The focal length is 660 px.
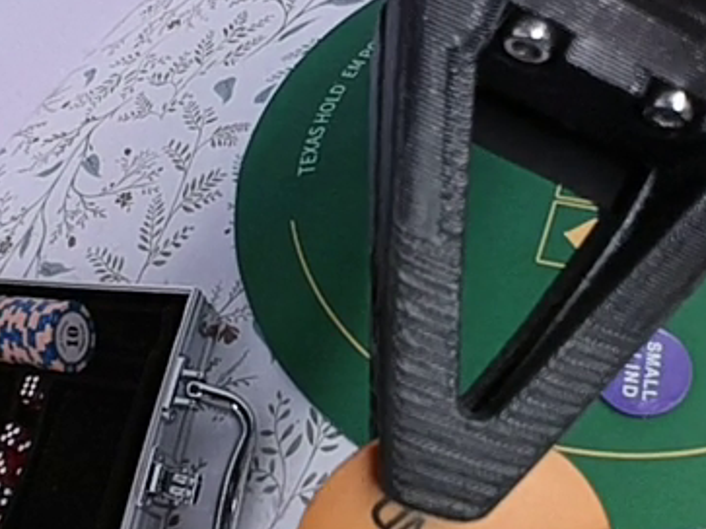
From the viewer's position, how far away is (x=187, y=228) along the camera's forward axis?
413 millimetres

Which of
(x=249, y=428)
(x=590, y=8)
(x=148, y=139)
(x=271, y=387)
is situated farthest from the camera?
(x=148, y=139)

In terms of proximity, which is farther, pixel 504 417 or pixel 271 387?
pixel 271 387

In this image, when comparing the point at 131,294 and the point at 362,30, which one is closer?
the point at 131,294

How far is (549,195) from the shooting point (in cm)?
35.4

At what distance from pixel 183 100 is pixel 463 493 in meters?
0.468

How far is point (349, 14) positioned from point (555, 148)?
44.8 cm

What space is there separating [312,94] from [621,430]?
1.012 ft

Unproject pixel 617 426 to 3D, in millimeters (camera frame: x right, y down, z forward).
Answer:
(115, 73, 271)

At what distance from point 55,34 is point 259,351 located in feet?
1.311

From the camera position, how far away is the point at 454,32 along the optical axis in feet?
0.250

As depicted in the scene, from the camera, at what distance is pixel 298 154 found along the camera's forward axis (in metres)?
0.423

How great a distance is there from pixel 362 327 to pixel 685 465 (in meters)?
0.169

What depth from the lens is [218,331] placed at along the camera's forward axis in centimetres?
36.0

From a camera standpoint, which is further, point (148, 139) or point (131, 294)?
point (148, 139)

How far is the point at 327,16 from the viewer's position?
1.711 feet

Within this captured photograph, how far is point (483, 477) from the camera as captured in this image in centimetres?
8.5

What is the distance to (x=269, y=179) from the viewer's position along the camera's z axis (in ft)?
1.365

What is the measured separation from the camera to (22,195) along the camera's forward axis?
48.5 cm

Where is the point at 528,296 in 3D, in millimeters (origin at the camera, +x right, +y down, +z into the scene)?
(87, 16, 321)

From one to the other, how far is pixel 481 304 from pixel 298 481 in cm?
12.5

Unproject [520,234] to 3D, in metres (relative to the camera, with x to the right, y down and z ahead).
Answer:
(0.089, -0.016, 0.345)

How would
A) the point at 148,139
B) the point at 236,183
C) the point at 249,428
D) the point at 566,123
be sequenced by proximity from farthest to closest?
the point at 148,139 > the point at 236,183 > the point at 249,428 > the point at 566,123
